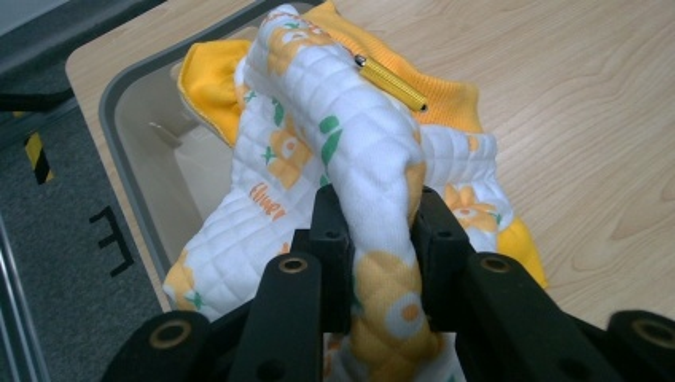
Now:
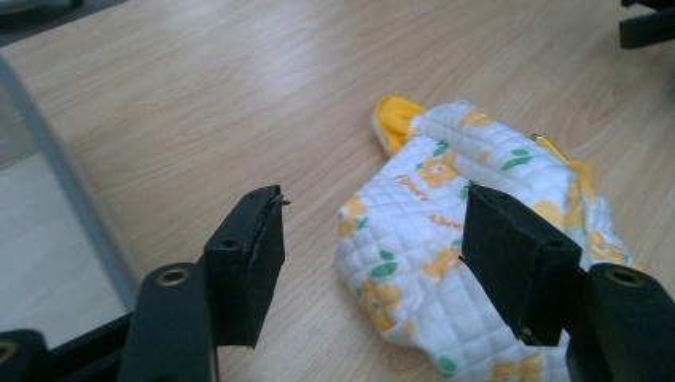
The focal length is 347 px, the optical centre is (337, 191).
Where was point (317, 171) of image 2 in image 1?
[524, 112]
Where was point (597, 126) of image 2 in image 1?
out of view
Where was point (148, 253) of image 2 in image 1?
hidden
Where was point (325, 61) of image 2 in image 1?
[534, 0]
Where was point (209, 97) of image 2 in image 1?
[428, 29]
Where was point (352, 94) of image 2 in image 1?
[559, 41]
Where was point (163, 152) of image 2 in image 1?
hidden
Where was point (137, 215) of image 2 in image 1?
hidden
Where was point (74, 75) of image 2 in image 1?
out of view
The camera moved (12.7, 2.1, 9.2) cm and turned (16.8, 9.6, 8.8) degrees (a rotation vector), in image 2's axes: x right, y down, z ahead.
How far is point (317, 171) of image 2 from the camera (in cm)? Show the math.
Same point in image 1: (524, 112)
Lens distortion: small
Without the rotation = (524, 112) rotated by (-16.8, -9.6, -8.8) degrees = (445, 196)
Shift in x = 445 - 317 = 128 px
Pixels from centre = 445 - 337 = 108 px
Depth = (focal length * move right - pixels from centre * move ahead) / shift = (347 * 12.7 - 108 * 9.2) / 128 = (4406.9 - 993.6) / 128 = 3413.3 / 128 = 26.7 cm
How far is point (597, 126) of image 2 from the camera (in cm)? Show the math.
Same point in image 1: out of view, so can't triangulate
Estimated depth ≈ 28.7 cm
